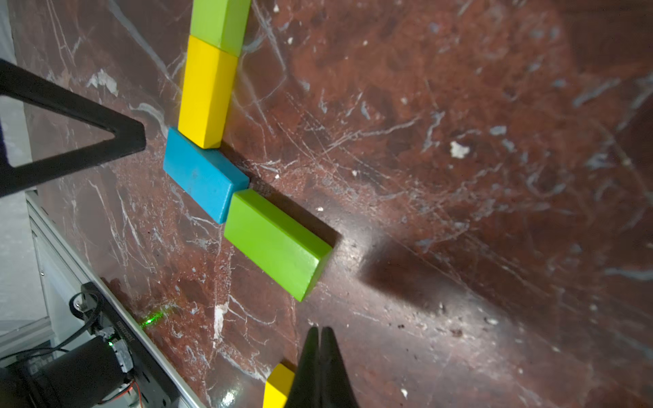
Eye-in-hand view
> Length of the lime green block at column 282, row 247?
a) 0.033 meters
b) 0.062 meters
b
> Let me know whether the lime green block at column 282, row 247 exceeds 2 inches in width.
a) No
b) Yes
a
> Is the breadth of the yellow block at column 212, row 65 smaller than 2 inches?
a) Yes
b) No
a
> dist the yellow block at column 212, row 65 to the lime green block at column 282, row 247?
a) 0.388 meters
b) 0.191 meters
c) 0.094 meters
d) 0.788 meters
c
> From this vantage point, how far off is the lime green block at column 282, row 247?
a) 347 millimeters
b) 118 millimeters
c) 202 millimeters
b
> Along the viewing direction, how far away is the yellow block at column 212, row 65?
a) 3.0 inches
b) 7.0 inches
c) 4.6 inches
c
